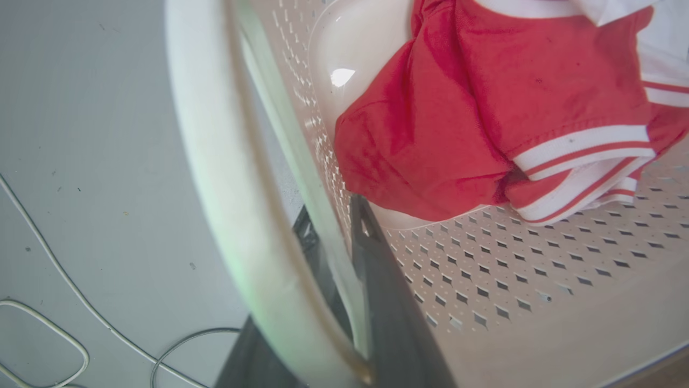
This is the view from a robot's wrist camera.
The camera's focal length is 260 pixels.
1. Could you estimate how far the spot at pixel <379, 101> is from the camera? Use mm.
208 mm
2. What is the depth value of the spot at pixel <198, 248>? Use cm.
46.1 cm
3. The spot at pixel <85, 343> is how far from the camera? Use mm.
475 mm
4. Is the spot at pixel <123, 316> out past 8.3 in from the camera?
yes
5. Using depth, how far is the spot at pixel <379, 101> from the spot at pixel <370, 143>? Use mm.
34 mm
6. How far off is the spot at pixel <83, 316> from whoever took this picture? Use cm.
46.8 cm
